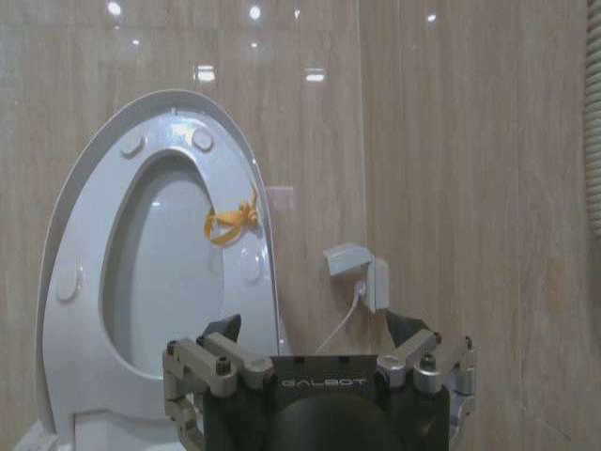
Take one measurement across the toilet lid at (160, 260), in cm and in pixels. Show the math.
Physical size ≈ 39.0 cm
Edge pixels: (40, 276), (271, 247)
Size in the image = √((271 - 40)² + (276 - 247)²) = 233 px
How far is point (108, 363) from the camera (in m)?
0.49
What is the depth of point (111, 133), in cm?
59.3
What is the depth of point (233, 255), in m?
0.53
